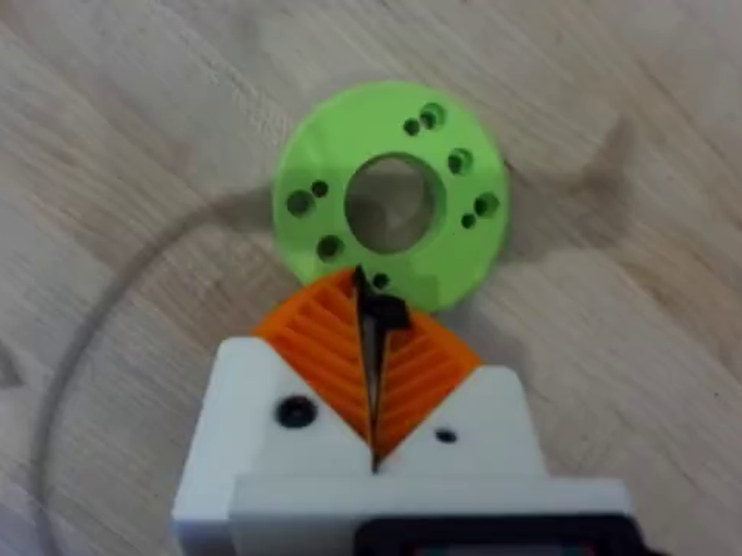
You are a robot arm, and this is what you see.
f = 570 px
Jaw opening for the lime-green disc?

roughly 9.0cm

